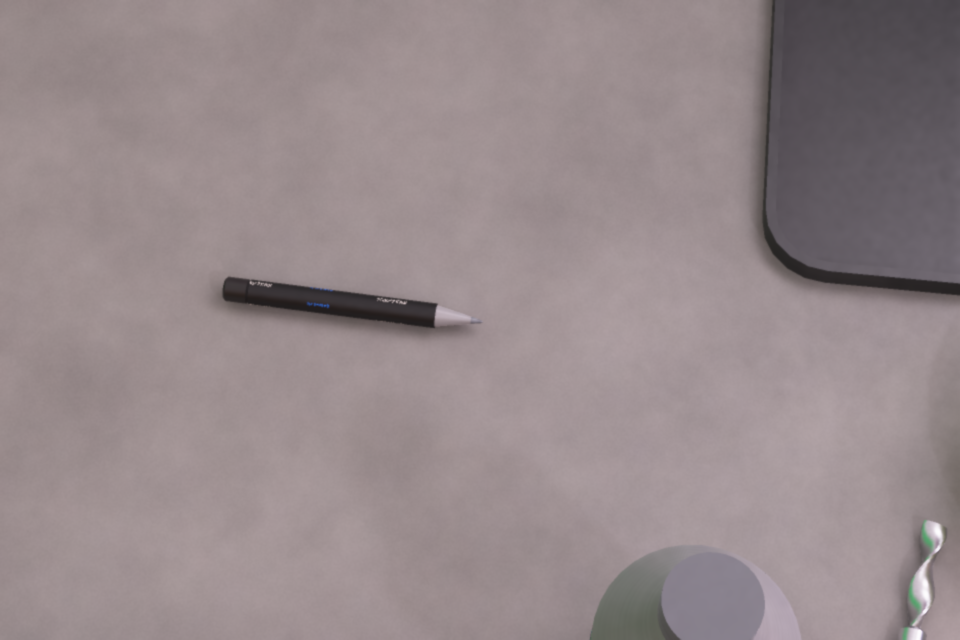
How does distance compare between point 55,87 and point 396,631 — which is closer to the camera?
point 396,631

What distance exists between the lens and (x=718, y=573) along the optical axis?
54.7 centimetres

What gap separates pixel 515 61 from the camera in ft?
2.627

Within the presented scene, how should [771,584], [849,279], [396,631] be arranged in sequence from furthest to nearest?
1. [849,279]
2. [396,631]
3. [771,584]

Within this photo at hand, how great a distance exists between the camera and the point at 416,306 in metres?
0.739

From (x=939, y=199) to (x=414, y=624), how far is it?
27.7 centimetres

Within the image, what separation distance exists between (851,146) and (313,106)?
22.5 cm

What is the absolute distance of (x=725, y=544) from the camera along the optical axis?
707 millimetres

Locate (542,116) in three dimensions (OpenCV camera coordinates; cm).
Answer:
(2.6, -8.5, 78.9)

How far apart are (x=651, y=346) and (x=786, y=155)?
0.341 ft

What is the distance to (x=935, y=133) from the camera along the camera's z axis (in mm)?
782

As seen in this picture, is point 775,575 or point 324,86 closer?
point 775,575

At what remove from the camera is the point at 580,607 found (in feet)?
2.285

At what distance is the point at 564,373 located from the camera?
0.738 metres

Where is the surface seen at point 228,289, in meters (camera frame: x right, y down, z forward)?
(-0.099, -0.012, 0.743)

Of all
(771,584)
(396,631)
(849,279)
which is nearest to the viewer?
(771,584)

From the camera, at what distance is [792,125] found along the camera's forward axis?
0.784 metres

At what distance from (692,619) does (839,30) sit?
34.9 cm

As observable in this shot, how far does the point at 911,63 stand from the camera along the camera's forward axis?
31.38 inches

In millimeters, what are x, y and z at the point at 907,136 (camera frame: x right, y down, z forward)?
(178, -76, 781)

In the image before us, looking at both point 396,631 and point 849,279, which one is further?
point 849,279

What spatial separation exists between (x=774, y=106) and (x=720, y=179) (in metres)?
0.038

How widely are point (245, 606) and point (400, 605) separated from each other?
0.188ft
